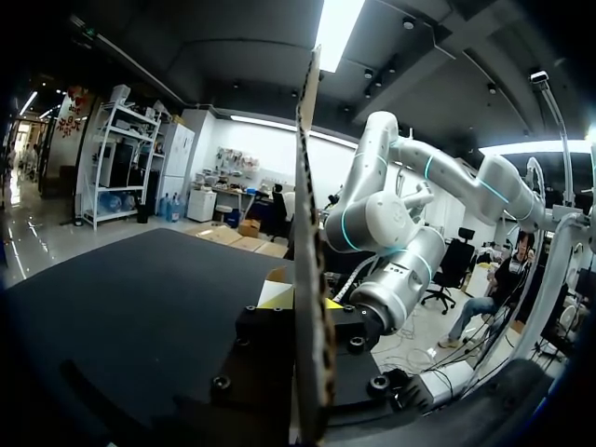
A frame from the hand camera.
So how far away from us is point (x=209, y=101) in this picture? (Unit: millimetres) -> Estimated at 4060 millimetres.
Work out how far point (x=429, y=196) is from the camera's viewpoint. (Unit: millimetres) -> The camera is 1196 millimetres from point (x=429, y=196).
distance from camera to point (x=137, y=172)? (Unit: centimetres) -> Maybe 247.8 centimetres.
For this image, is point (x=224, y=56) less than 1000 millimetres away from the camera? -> No.
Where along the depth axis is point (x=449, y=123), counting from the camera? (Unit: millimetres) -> 2993 millimetres or so.
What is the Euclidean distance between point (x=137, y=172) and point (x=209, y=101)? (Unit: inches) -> Straight line: 109.0 inches.
